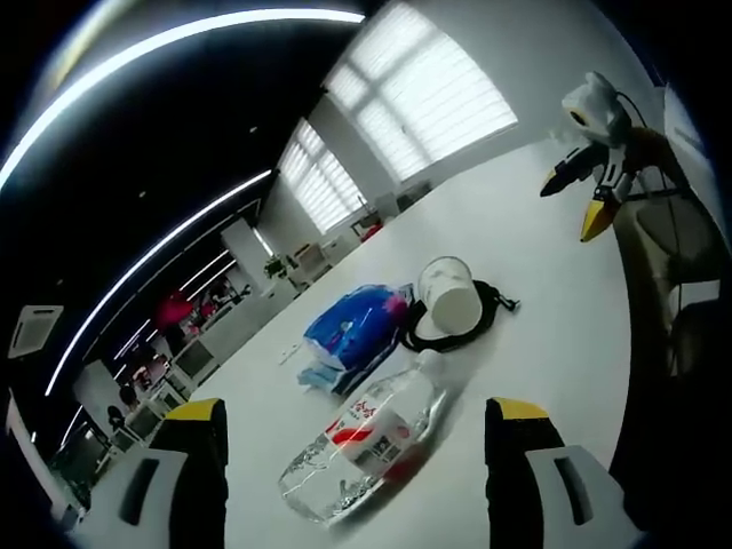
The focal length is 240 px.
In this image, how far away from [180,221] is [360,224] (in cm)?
318.5

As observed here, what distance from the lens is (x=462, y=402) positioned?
0.637 feet

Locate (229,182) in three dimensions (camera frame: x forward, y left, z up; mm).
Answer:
(3559, 2387, 1953)

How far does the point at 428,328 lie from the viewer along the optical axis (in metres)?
0.319

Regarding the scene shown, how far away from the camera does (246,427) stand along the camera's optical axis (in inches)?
15.11

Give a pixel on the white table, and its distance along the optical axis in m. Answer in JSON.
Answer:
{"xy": [549, 343], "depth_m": 0.173}

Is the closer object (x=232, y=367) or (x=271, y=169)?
(x=232, y=367)

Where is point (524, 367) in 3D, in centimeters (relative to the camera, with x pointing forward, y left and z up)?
(17.5, -14.7, -6.9)

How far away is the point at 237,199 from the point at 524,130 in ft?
16.865

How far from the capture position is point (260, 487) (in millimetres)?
220

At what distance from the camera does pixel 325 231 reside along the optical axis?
4.442 meters

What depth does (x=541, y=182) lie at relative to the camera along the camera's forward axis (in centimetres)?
48.2

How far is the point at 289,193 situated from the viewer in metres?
4.410

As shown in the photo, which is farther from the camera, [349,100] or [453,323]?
[349,100]

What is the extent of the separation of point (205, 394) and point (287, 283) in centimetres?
254.9

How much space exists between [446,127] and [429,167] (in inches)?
19.82

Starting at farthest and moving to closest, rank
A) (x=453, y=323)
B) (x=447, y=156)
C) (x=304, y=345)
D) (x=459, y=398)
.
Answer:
(x=447, y=156), (x=304, y=345), (x=453, y=323), (x=459, y=398)

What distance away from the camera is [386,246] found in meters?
0.953
